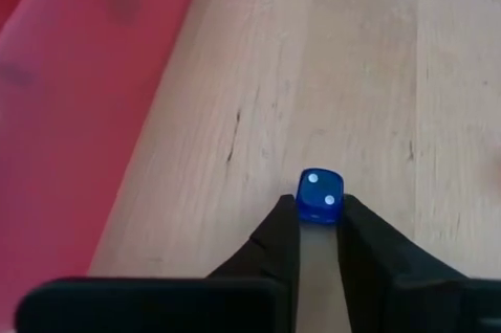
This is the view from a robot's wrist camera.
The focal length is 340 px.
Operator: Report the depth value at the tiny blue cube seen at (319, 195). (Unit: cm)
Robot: 9.9 cm
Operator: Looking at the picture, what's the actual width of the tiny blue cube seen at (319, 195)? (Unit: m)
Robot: 0.014 m
